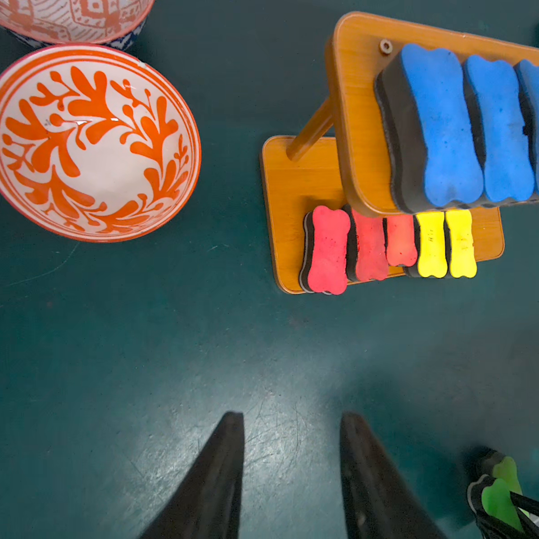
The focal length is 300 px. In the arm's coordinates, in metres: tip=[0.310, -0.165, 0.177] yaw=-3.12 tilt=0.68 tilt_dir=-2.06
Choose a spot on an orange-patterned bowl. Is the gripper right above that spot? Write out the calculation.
Orange-patterned bowl: pixel (89, 134)
Where the gripper would land: (218, 349)
Error right in the picture ≈ -0.095 m
Error up in the picture ≈ 0.148 m
Picture right, in the arm's axes = (cos(yaw), sin(yaw)) = (cos(-3.12), sin(-3.12)) = (-1.000, -0.022)
Picture up, in the arm's axes = (-sin(yaw), cos(yaw)) = (0.022, -1.000)
Move = error right * picture right + error up * picture up = -0.095 * (-1.000, -0.022) + 0.148 * (0.022, -1.000) = (0.098, -0.146) m
New position = tip + move = (0.310, -0.165) + (0.098, -0.146) = (0.408, -0.311) m
Distance to move = sqrt(0.098^2 + (-0.146)^2) = 0.176 m
Lined up (within 0.02 m)? 0.176 >= 0.02, so no
